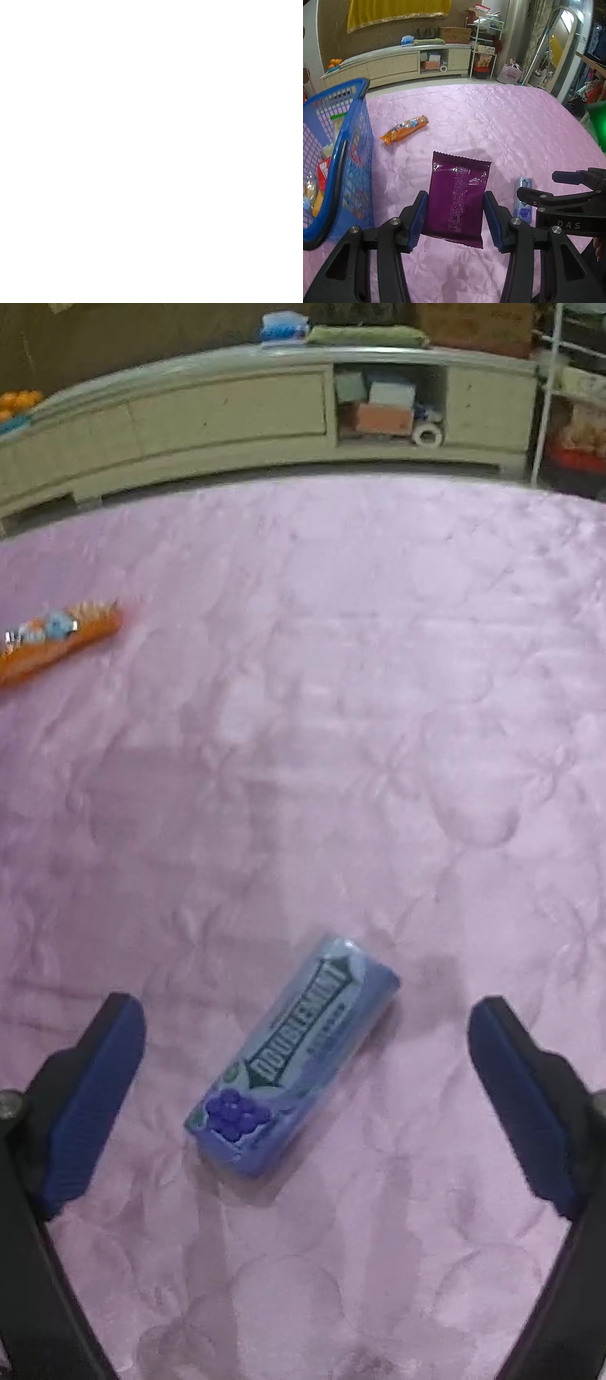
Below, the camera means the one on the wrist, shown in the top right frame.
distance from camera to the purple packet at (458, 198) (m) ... 0.111
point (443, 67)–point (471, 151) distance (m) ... 1.502
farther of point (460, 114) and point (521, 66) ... point (521, 66)
